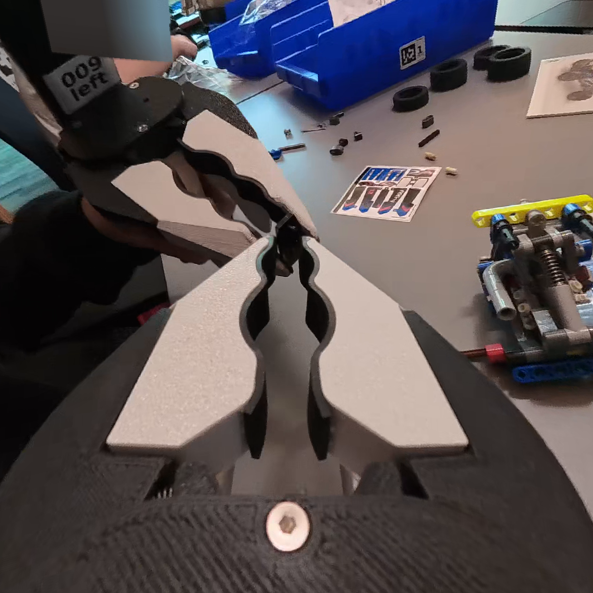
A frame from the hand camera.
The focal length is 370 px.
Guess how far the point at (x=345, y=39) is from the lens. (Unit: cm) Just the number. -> 44.6
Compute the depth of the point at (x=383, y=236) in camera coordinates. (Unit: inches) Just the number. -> 12.0
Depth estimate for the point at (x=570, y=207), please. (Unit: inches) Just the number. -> 7.1
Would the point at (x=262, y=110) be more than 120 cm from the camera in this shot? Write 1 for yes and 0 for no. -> 0
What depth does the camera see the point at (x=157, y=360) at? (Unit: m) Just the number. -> 0.080
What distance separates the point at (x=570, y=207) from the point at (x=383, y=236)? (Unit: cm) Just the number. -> 13.9
